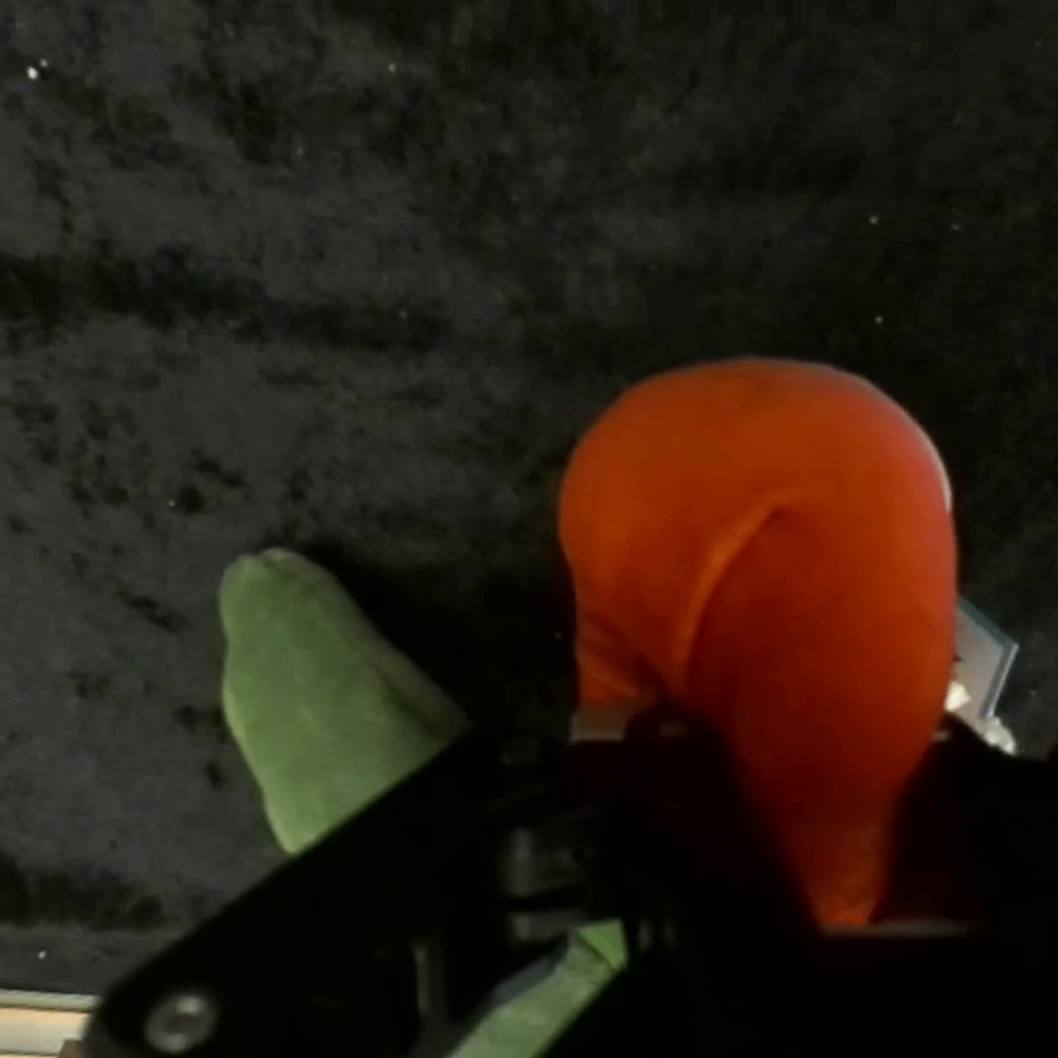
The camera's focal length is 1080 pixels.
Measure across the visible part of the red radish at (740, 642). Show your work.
True size ~ 5.0 cm
Edge pixels: (576, 642), (954, 642)
Apparent size = 954 - 576 = 378 px
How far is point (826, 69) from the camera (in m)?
0.18
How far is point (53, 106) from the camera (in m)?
0.19
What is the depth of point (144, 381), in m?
0.20
